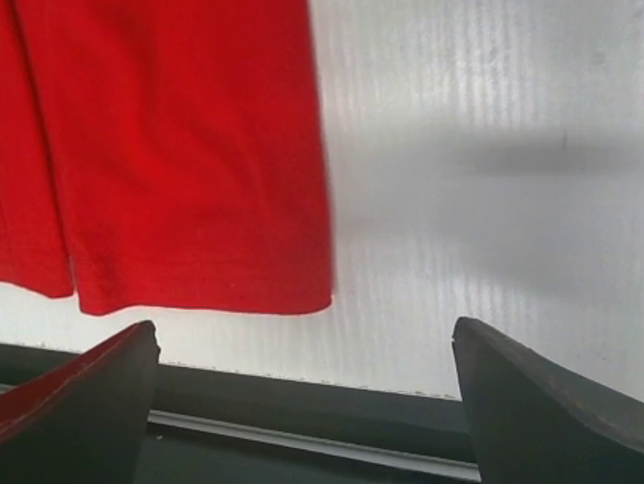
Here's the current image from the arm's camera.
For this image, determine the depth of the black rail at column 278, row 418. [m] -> 0.241 m
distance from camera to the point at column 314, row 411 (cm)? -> 23.3 cm
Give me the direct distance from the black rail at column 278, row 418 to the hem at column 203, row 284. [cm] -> 6.5 cm
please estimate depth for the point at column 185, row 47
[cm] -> 19.6 cm
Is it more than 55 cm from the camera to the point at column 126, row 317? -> no
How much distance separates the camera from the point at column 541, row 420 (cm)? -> 9.3 cm
